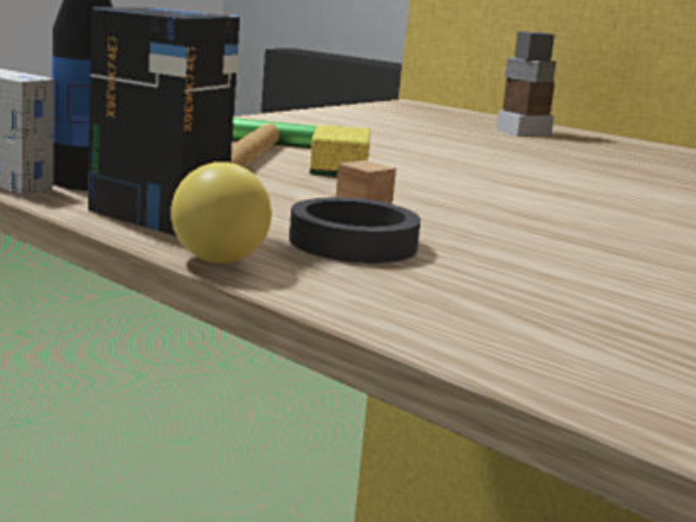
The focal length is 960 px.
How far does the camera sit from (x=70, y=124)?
2.655ft

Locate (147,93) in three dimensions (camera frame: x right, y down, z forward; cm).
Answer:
(-14.9, -12.5, 70.5)

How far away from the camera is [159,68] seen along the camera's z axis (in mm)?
694

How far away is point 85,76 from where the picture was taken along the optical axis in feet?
2.617

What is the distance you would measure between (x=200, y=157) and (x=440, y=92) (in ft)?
2.849

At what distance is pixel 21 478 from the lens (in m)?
1.979

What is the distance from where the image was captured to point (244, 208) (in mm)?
633

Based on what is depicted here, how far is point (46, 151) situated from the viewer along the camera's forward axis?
80.8cm

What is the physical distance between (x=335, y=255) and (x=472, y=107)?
853 mm

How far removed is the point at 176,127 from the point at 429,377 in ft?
0.940

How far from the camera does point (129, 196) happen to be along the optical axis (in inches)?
29.00

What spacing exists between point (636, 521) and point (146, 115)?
104.7cm

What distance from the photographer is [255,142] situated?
0.994 metres

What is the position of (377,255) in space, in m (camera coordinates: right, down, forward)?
(0.020, -0.004, 0.702)

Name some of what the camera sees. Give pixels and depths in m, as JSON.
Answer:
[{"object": "box", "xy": [157, 107], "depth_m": 0.702}, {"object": "ball", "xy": [222, 213], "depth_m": 0.628}, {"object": "cube", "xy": [527, 97], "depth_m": 1.287}]
